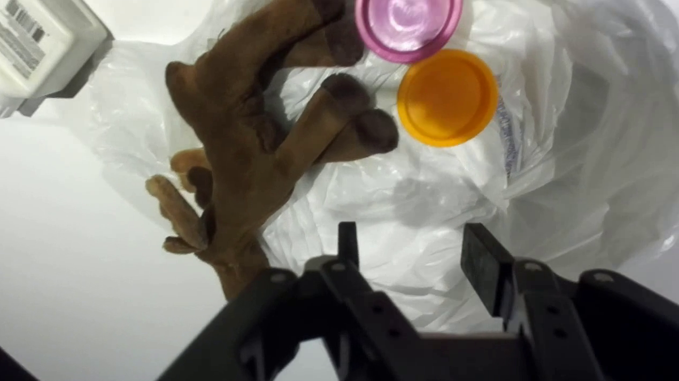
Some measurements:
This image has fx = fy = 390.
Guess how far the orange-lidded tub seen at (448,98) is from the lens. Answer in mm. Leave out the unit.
206
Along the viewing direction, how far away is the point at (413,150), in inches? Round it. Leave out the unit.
11
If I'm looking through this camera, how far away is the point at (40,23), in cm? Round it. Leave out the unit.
25
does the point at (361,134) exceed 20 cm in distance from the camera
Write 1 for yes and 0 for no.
1
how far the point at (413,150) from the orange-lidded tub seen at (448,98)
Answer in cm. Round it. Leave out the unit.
7
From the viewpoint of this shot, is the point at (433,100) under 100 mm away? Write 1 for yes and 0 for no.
0
